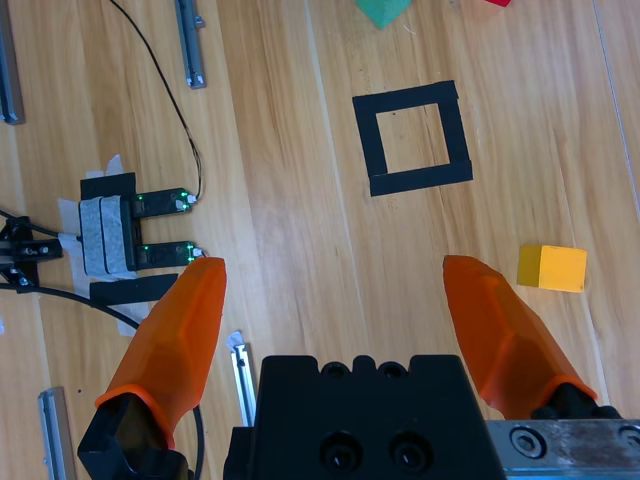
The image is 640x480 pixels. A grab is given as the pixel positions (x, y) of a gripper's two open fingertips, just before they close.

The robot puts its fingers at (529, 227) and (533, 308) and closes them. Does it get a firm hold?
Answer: Yes

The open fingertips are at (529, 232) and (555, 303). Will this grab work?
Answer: Yes

